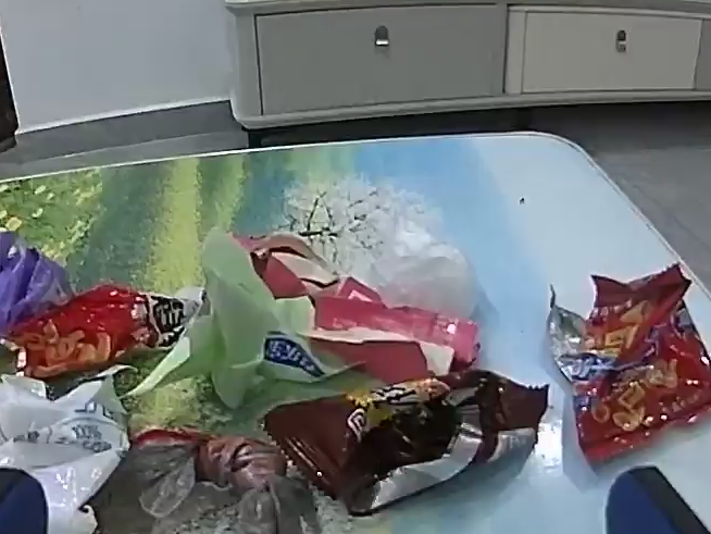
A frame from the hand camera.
Measured against the white plastic bag at (67, 444), the dark brown foil snack wrapper at (376, 448) falls to the right in the image.
The answer for where the white plastic bag at (67, 444) is vertically in the image relative to the red snack wrapper at (98, 325) is down.
Measured against the dark brown foil snack wrapper at (376, 448), the red snack wrapper at (98, 325) falls to the left in the image.
Along the image's vertical axis, the dark brown foil snack wrapper at (376, 448) is displaced from the red snack wrapper at (98, 325) in this direction: down.
